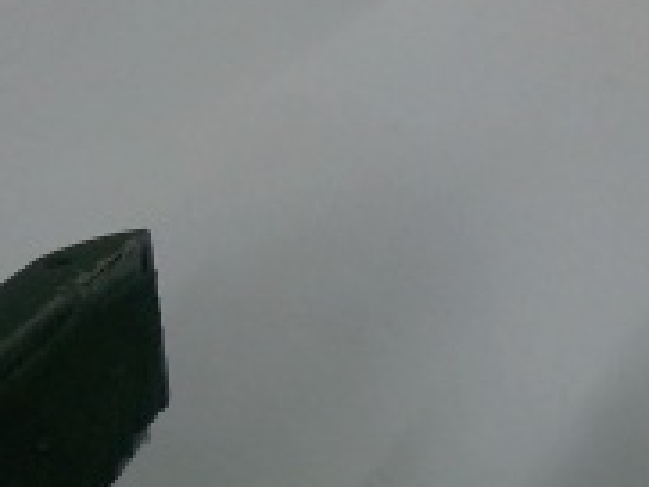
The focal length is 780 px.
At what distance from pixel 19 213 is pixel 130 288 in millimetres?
107

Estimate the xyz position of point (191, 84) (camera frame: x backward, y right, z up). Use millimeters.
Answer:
(-202, -32, 40)

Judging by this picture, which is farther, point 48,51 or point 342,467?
point 48,51

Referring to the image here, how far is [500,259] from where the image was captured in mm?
168

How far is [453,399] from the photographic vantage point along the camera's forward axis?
5.93 inches

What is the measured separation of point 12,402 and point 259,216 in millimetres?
111

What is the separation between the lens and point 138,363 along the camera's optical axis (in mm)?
87

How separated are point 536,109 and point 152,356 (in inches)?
5.30

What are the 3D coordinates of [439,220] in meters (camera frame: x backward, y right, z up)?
(-0.175, 0.026, 0.005)

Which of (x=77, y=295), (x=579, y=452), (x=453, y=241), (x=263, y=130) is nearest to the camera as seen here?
(x=77, y=295)

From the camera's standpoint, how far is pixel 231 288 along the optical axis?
0.17 metres

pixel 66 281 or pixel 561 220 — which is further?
pixel 561 220

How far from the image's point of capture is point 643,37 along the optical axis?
0.21 m

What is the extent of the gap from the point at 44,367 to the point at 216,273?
9.7 centimetres

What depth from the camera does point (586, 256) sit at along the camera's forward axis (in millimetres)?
167

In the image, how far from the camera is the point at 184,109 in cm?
19.8

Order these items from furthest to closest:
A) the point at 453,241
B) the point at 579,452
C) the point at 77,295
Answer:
the point at 453,241 → the point at 579,452 → the point at 77,295

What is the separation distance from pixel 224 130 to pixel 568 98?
87 millimetres

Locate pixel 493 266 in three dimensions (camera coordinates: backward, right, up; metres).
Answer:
(-0.167, 0.037, -0.005)

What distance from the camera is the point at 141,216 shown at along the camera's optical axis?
0.589 feet

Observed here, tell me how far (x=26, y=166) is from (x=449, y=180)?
96 mm

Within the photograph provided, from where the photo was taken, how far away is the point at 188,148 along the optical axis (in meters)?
0.19

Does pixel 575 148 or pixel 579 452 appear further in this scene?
pixel 575 148
